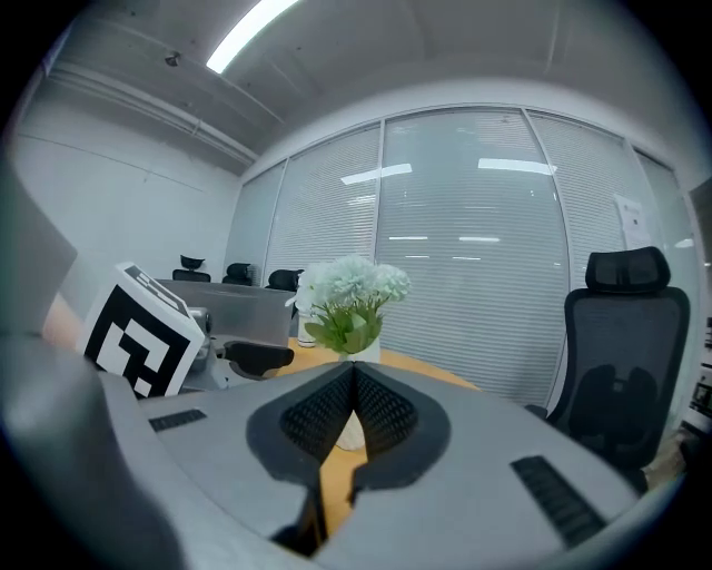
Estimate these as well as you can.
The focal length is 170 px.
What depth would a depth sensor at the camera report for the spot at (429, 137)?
Its depth is about 85.4 cm.
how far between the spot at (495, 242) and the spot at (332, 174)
Around 121.6 cm, point to point.
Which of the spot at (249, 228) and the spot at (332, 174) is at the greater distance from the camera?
It's the spot at (249, 228).
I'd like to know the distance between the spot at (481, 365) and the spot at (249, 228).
About 232.3 cm.
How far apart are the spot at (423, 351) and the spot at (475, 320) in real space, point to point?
My estimate is 30.2 cm.
